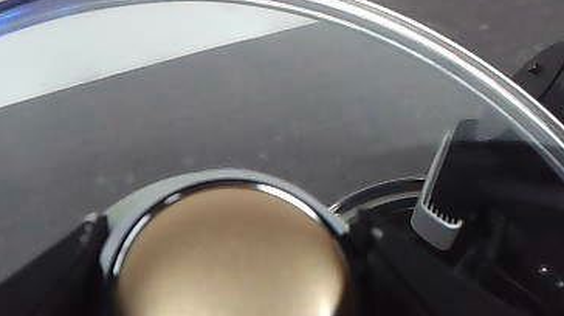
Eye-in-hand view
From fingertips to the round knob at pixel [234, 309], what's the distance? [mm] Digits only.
26
